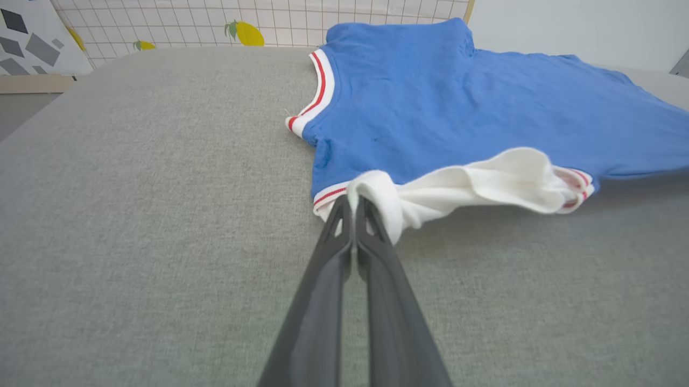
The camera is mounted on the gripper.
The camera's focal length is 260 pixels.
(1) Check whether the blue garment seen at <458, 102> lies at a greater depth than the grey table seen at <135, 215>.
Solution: yes
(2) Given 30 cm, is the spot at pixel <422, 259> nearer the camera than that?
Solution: yes
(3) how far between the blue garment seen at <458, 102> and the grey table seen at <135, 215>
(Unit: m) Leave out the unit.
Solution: 0.294
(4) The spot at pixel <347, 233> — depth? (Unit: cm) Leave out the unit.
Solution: 8.5
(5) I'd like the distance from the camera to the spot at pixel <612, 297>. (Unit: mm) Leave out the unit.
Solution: 157
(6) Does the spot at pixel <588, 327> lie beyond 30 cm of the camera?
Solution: no
